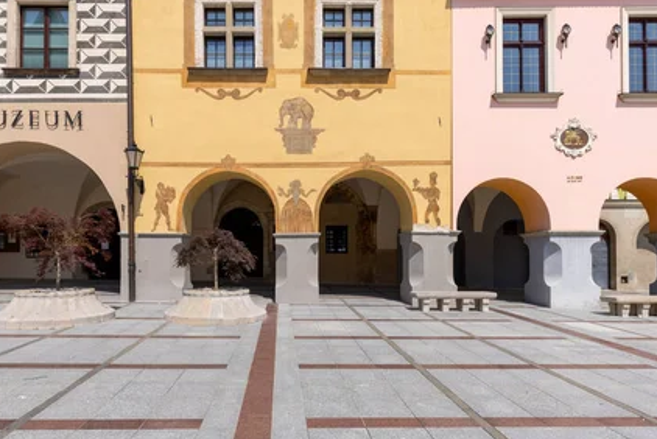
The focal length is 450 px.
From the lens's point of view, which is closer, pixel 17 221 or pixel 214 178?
pixel 17 221

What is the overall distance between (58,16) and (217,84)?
483 cm

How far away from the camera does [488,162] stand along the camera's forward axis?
13.1 metres

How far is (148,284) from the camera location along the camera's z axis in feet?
39.4

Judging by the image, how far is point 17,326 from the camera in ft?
25.8

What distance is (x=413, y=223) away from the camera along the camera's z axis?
42.0 feet

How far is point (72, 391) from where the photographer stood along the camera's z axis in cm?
460

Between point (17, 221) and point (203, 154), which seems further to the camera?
point (203, 154)

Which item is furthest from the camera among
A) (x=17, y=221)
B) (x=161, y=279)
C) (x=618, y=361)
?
(x=161, y=279)

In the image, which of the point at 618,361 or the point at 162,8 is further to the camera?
the point at 162,8

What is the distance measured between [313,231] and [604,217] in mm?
13388

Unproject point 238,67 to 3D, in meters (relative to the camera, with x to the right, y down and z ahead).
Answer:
(-2.51, -4.16, 12.75)

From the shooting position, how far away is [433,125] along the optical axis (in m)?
13.1

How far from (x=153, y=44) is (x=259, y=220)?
370 inches

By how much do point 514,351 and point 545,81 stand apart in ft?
30.0

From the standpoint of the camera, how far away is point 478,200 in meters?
17.8

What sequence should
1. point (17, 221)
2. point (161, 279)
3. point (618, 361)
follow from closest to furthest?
point (618, 361)
point (17, 221)
point (161, 279)

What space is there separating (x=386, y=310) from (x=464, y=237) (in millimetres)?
8014

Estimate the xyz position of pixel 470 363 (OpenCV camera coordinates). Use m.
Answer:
(1.95, 2.00, 6.29)

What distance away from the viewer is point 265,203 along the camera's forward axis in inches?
794

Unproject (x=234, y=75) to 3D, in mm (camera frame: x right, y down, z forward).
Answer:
(-2616, -3911, 12597)

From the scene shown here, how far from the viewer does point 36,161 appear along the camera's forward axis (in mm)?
17890

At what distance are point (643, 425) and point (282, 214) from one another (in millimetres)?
9518
